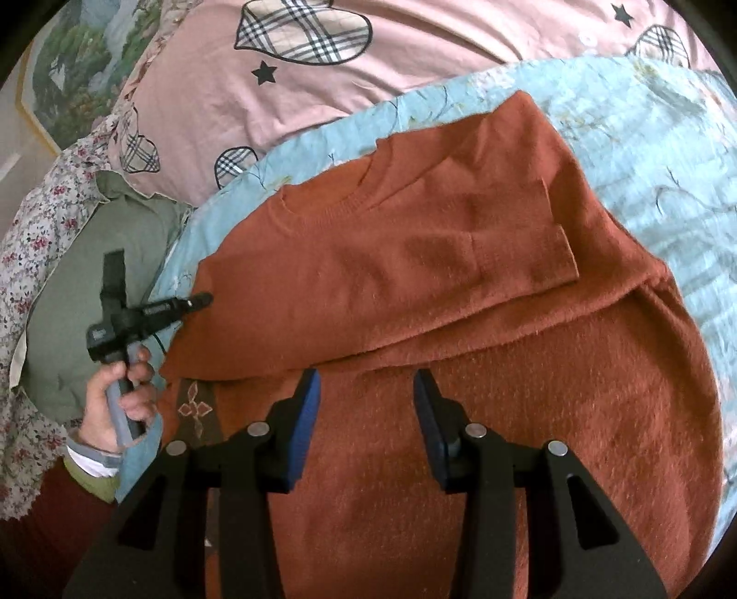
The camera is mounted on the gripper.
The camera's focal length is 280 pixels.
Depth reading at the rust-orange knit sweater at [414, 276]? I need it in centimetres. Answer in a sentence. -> I'd estimate 20.2 cm.
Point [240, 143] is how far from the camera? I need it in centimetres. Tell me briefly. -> Around 44.0 cm.
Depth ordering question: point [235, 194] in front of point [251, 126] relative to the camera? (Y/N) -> N.
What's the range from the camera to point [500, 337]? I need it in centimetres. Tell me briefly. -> Looks like 14.2 cm.
